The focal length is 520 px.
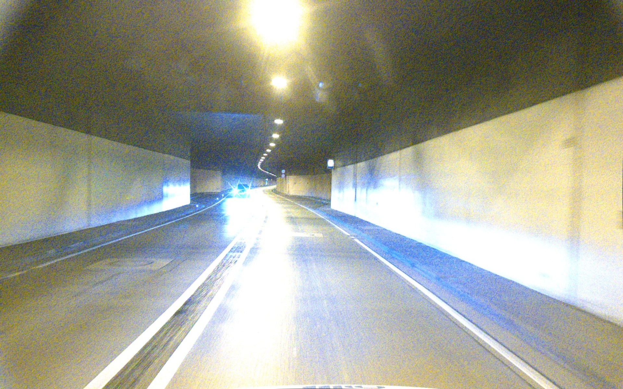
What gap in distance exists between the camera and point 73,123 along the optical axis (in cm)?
1453

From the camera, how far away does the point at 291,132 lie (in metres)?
35.8

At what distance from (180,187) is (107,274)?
22.6 metres

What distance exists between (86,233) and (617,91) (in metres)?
12.8

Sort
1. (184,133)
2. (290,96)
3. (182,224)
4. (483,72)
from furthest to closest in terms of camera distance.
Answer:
1. (184,133)
2. (290,96)
3. (182,224)
4. (483,72)

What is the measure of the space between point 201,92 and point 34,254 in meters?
13.8

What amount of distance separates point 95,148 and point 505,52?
12500mm

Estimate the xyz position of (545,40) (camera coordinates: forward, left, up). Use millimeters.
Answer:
(7676, -3353, 2107)

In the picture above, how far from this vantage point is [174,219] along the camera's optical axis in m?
21.6

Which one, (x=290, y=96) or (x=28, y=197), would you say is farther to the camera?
(x=290, y=96)

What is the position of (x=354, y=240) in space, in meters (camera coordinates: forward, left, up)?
(15.33, -1.10, -1.37)

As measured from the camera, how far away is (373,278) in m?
8.96

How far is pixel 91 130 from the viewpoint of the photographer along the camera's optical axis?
15890 mm

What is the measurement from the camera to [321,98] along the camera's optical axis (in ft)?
69.4

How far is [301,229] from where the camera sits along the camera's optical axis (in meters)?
18.7

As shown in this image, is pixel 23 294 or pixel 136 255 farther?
pixel 136 255

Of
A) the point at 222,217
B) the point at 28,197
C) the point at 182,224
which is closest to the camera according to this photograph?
the point at 28,197

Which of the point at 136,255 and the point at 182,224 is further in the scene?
the point at 182,224

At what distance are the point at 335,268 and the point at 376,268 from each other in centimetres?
79

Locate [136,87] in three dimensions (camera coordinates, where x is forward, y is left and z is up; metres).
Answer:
(20.58, 7.10, 3.91)

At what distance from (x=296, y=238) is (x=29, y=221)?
6984 mm

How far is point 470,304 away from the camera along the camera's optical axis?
704 cm

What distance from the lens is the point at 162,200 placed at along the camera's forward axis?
83.4 ft
